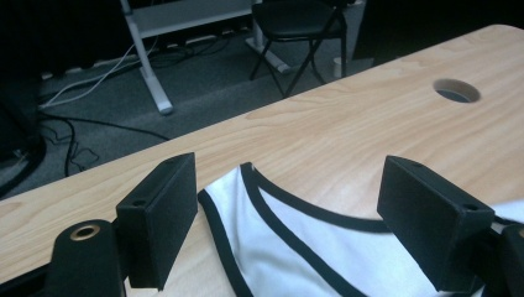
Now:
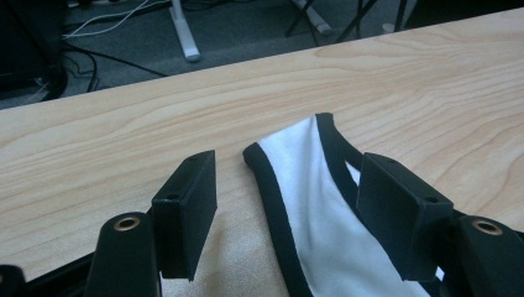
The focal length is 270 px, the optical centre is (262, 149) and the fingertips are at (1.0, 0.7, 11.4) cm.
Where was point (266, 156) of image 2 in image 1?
[211, 198]
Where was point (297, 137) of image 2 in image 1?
[230, 181]
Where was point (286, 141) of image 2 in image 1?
[223, 185]
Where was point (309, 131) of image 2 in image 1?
[236, 176]
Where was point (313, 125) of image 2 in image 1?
[238, 172]
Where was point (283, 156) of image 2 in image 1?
[223, 195]
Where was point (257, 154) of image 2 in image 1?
[205, 197]
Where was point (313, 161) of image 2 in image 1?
[238, 196]
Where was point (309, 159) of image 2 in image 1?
[236, 195]
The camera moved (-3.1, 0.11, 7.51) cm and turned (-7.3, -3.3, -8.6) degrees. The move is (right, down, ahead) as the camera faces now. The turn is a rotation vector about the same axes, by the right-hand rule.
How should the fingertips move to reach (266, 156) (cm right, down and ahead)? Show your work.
Match in image 1: (211, 198)
Lens distortion: small
With the camera's turn undone = (211, 198) rotated by (7.3, 3.3, 8.6) degrees = (223, 156)
Disparity in x = 223 - 266 = -43 px
Pixels from centre = 223 - 262 = -39 px
Depth = (focal length · move right - pixels from centre · move ahead) / disparity = (270 · (-3.1) - (-39) · 7.51) / (-43) = (-837 - (-292.89)) / (-43) = -544.11 / (-43) = 12.7 cm
Right of the camera = (x - centre x) · depth / focal length = (266 - 262) · 12.7 / 270 = 0.2 cm
Down from the camera = (y - centre y) · depth / focal length = (156 - 149) · 12.7 / 270 = 0.3 cm
From the fingertips = (right, down, depth) - fingertips = (0.2, 0.3, 12.7) - (1.0, 0.7, 11.4) = (-0.8, -0.4, 1.3) cm
Between the fingers? maybe
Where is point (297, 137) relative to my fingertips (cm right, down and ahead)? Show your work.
Match in image 1: (230, 181)
Lens distortion: small
With the camera's turn undone = (230, 181) rotated by (7.3, 3.3, 8.6) degrees = (244, 143)
Disparity in x = 244 - 297 = -53 px
Pixels from centre = 244 - 262 = -18 px
Depth = (focal length · move right - pixels from centre · move ahead) / disparity = (270 · (-3.1) - (-18) · 7.51) / (-53) = (-837 - (-135.18)) / (-53) = -701.82 / (-53) = 13.2 cm
Right of the camera = (x - centre x) · depth / focal length = (297 - 262) · 13.2 / 270 = 1.7 cm
Down from the camera = (y - centre y) · depth / focal length = (137 - 149) · 13.2 / 270 = -0.6 cm
From the fingertips = (right, down, depth) - fingertips = (1.7, -0.6, 13.2) - (1.0, 0.7, 11.4) = (0.7, -1.3, 1.8) cm
Between the fingers? no
